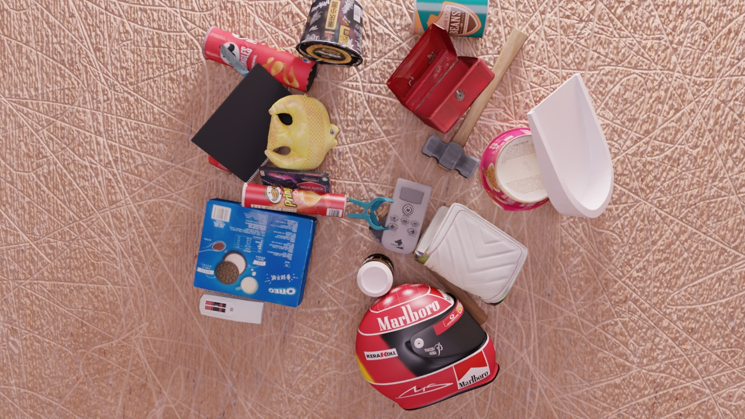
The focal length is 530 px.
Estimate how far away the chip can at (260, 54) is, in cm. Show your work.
Edges: (204, 40), (315, 77)
True size across the line of sight ≈ 24.7 cm
Size in pixels = √((315 − 204)² + (77 − 40)²) = 117 px
Distance = focal length × true size / size in pixels = 530 × 24.7 / 117 = 111.9 cm
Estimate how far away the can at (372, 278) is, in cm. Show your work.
Edges: (375, 253), (375, 297)
True size across the line of sight ≈ 9.2 cm
Size in pixels = 297 − 253 = 44 px
Distance = focal length × true size / size in pixels = 530 × 9.2 / 44 = 110.8 cm
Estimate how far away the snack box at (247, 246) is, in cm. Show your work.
Edges: (200, 241), (309, 262)
True size across the line of sight ≈ 24.2 cm
Size in pixels = √((309 − 200)² + (262 − 241)²) = 111 px
Distance = focal length × true size / size in pixels = 530 × 24.2 / 111 = 115.5 cm
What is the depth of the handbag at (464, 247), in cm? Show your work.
Edges: (428, 226), (515, 280)
True size across the line of sight ≈ 21.0 cm
Size in pixels = √((515 − 428)² + (280 − 226)²) = 102 px
Distance = focal length × true size / size in pixels = 530 × 21.0 / 102 = 109.1 cm
